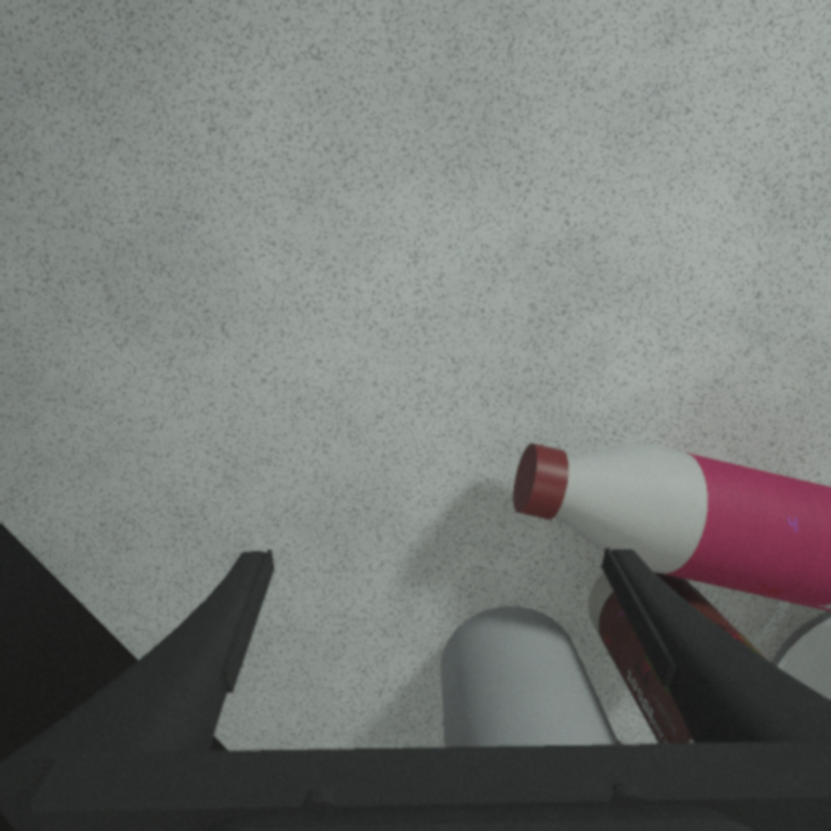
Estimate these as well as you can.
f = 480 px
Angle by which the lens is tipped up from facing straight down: 12°
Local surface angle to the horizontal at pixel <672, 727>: 90°
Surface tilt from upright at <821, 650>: 90°
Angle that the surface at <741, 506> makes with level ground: 33°
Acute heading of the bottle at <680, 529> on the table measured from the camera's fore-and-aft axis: 81°
